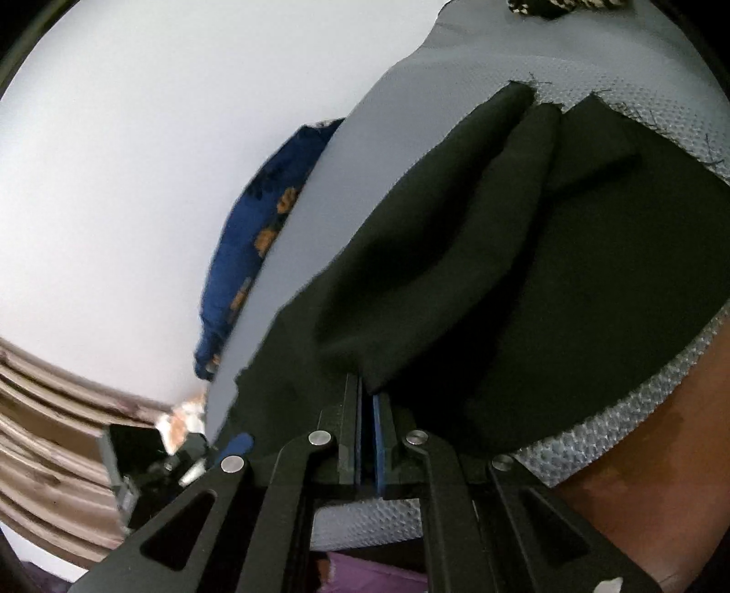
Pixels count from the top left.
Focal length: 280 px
Along the camera's viewing axis, the point at x=467, y=151 is 12.7 cm out.
Measured from the camera, the point at x=406, y=278 is 14.1 cm away.
The point at x=356, y=182 is more remote from the camera than the point at x=159, y=477 by 17.7 cm.
The distance of the point at x=356, y=182 from the point at x=482, y=237 is about 23.5 cm.
The depth of the point at x=155, y=395 exceeds that of the point at x=305, y=450 by 99.1 cm.
The depth of the point at x=482, y=237 is 12.3 cm.
